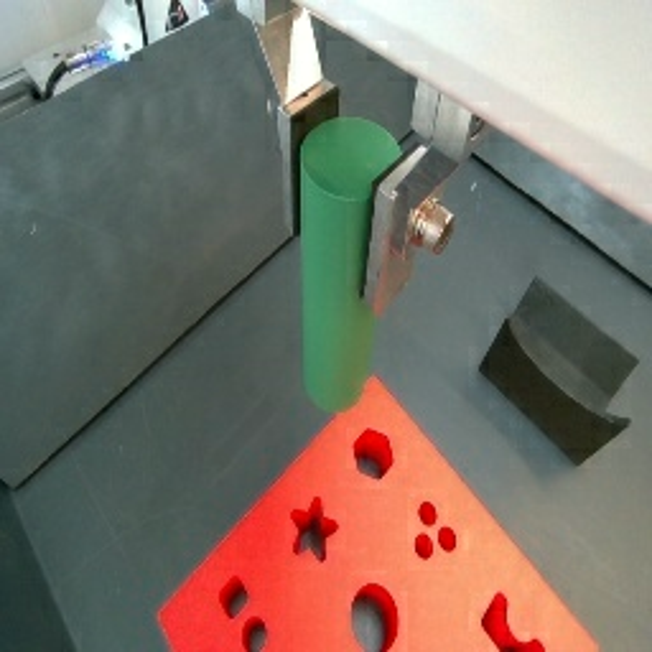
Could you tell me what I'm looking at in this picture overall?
A gripper with metal jaws is holding a green cylinder upright above a grey surface. Below it is a red board with holes of various shapes, and a dark block with a curved hollow sits off to the right. Grey panels surround the work area.
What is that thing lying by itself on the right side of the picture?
It is a dark grey block with a curved, scooped-out face.
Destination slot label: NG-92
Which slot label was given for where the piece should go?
The destination slot label is NG-92.
need distance the red block at (383, 548) to the point at (340, 253)
Around 9.3 inches.
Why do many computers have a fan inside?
The fan moves air through the computer to keep its parts from overheating.
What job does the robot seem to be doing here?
Fitting a peg into a shaped hole
